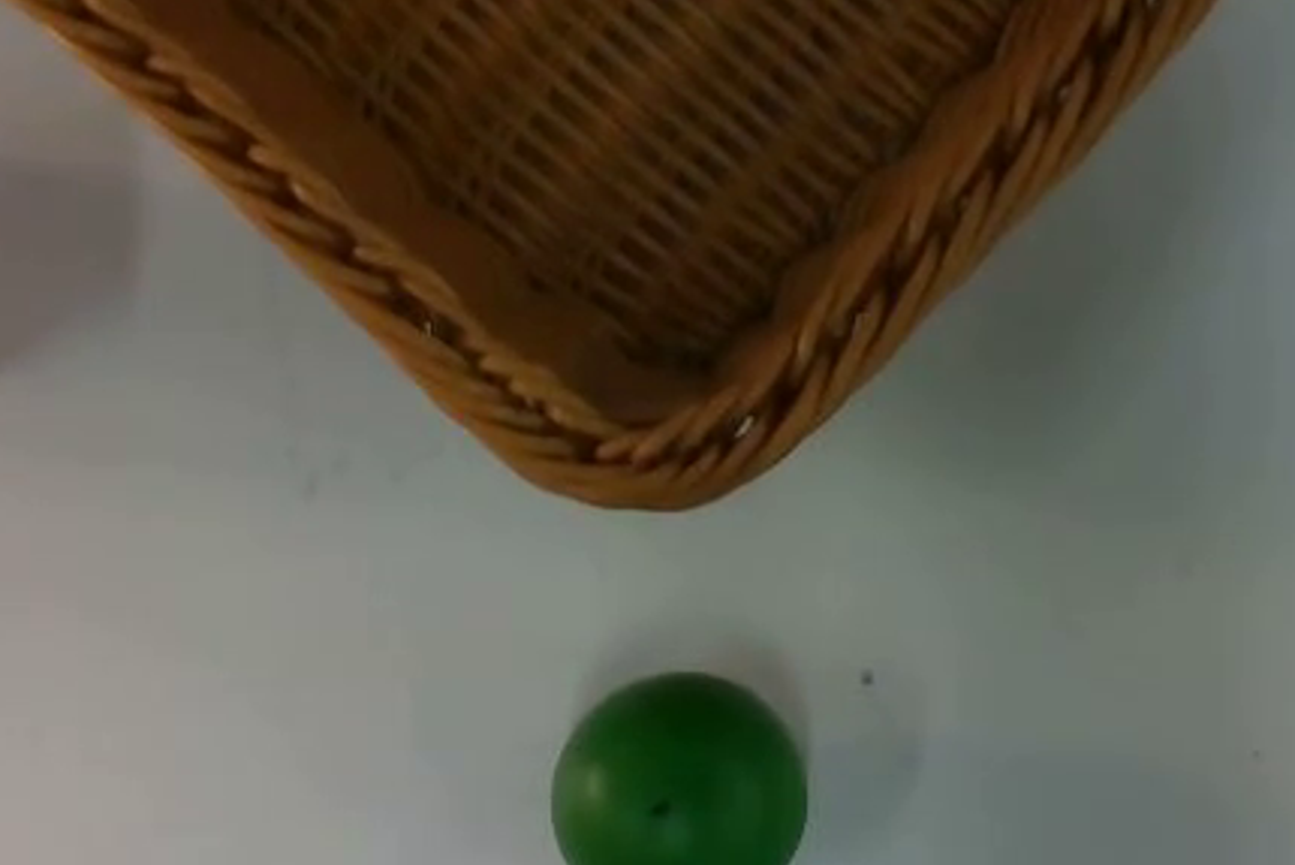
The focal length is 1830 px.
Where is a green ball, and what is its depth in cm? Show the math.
Position in the image: (679, 779)
Opposite edges: (556, 821), (803, 769)
Apparent span = √((803 − 556)² + (821 − 769)²) = 252 px
Physical span ≈ 4.2 cm
Depth = focal length × physical span / apparent span = 1830 × 4.2 / 252 = 30.5 cm
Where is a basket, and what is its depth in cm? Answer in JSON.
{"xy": [639, 79], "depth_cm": 34.4}
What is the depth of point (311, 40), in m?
0.35
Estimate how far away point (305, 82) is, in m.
0.33
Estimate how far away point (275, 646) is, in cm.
34.4
